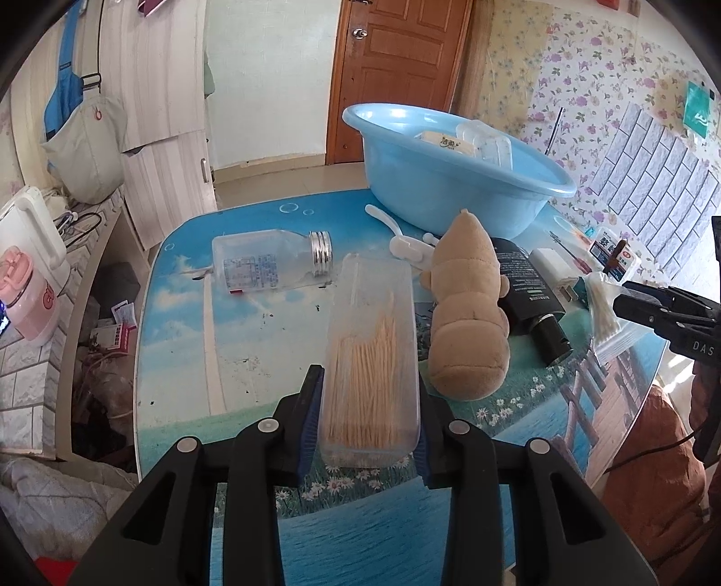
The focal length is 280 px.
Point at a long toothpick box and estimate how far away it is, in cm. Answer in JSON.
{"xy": [370, 355], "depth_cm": 9.2}
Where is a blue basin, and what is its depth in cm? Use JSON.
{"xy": [432, 198], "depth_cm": 20.6}
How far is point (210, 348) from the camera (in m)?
0.15
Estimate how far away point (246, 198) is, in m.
1.24
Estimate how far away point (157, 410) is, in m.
0.12
